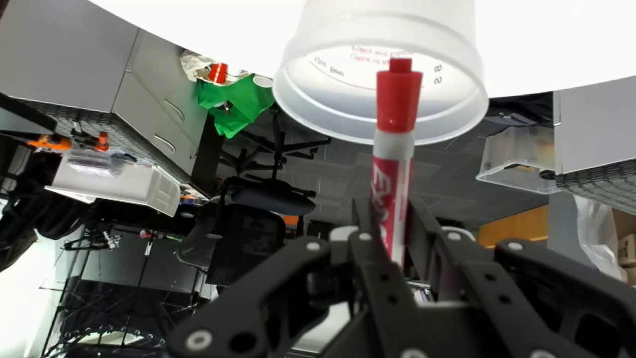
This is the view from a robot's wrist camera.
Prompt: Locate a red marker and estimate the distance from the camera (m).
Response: column 392, row 164, 0.15 meters

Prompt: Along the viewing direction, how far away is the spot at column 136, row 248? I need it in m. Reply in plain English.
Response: It's about 4.40 meters away.

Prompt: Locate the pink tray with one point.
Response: I can't see the pink tray here.

